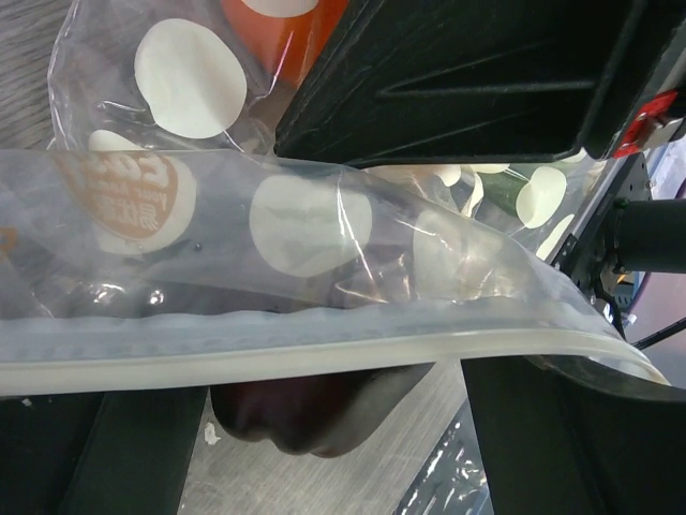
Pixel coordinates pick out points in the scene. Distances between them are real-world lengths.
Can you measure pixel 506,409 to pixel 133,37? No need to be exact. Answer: ~0.15 m
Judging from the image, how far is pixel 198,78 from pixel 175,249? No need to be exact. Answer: Looks like 0.05 m.
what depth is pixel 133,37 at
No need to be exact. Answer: It's roughly 0.12 m from the lens.
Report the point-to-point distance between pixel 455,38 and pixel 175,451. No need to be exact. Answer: Around 0.12 m.
